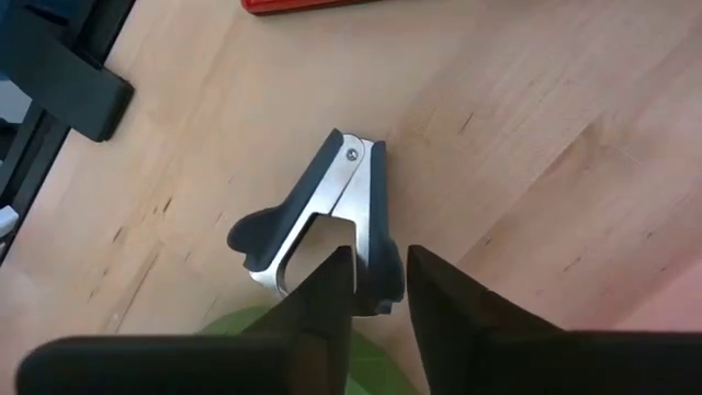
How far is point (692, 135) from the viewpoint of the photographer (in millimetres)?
101

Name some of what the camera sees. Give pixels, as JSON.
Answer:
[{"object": "black staple remover", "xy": [318, 219]}]

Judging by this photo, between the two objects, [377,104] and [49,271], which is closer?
[377,104]

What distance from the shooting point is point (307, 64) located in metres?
0.119

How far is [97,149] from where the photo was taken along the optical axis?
142 mm

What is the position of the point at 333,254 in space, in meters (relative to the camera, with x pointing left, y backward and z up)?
(0.004, -0.095, -0.014)

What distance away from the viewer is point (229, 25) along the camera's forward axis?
123 millimetres

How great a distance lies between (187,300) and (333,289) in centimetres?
9.6

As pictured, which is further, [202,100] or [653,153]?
[202,100]

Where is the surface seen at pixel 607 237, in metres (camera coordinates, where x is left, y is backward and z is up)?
(-0.080, -0.109, -0.012)

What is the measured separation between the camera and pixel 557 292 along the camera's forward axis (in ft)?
0.377

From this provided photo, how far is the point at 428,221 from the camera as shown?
119 millimetres

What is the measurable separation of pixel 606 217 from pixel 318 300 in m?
0.095

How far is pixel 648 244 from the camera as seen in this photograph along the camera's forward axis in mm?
107

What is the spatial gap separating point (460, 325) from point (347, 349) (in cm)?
2.9

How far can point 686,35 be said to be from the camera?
0.097 metres

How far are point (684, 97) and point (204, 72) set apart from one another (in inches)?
5.90

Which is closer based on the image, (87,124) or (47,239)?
(87,124)
